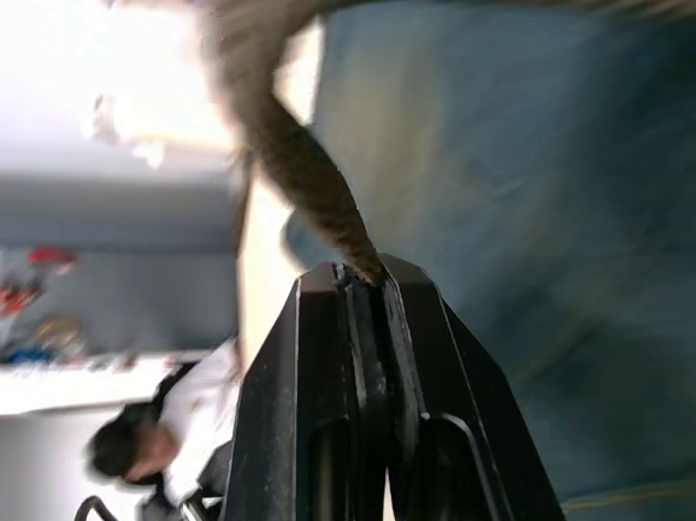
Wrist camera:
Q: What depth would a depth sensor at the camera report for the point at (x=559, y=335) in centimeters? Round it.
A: ~13 cm
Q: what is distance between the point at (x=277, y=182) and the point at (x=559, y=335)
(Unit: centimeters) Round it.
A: ~9 cm
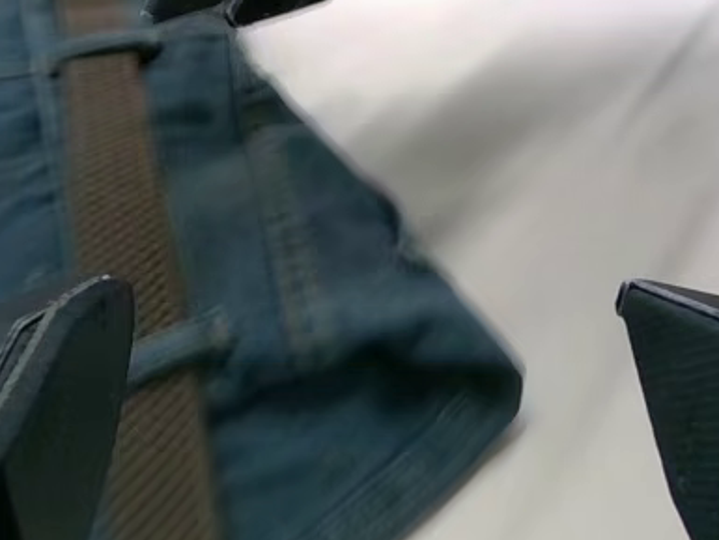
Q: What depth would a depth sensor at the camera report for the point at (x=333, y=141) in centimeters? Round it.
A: ~33 cm
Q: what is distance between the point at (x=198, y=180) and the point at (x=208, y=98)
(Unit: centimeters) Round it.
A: ~6 cm
